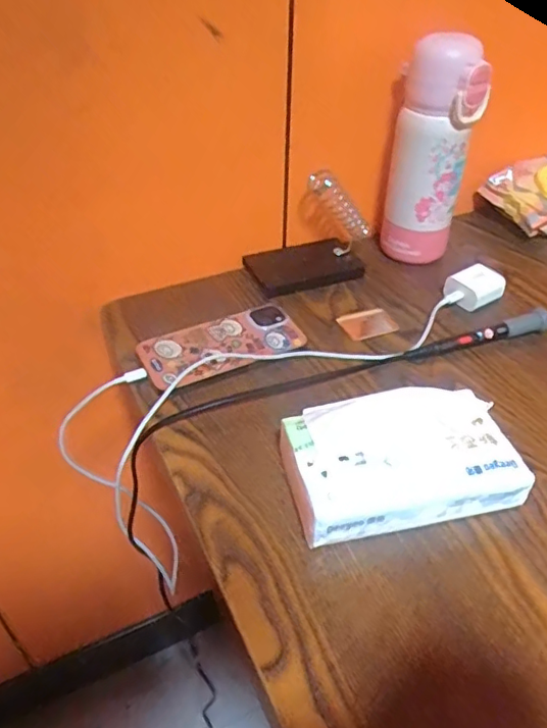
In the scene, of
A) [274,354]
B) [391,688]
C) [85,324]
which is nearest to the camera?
[391,688]

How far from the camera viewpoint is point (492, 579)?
1.189ft

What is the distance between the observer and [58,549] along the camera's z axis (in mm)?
889

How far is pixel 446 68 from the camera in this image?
0.496 meters

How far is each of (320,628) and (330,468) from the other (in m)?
0.094

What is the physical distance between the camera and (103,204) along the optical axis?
45.9 centimetres

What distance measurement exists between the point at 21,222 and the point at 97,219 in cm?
12.0

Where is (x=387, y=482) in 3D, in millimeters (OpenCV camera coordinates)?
(73, 76, 369)

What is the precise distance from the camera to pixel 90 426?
2.253 feet

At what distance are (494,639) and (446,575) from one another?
44 millimetres

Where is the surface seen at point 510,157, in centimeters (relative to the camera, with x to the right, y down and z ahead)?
(29.1, -25.4, 71.0)

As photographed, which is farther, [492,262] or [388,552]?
[492,262]

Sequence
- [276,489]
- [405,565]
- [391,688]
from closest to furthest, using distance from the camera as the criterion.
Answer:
1. [391,688]
2. [405,565]
3. [276,489]

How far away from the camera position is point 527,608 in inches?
13.73

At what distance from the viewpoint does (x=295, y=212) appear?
59.5 cm

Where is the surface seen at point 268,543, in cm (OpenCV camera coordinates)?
(-0.3, 11.7, 37.7)

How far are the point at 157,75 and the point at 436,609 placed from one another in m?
0.437

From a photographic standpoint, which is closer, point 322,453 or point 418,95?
point 322,453

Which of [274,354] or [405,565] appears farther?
[274,354]

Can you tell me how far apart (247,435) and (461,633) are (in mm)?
198

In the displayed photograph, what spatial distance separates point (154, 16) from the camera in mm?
410

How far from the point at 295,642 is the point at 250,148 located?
53.4 centimetres

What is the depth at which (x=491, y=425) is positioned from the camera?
1.339ft
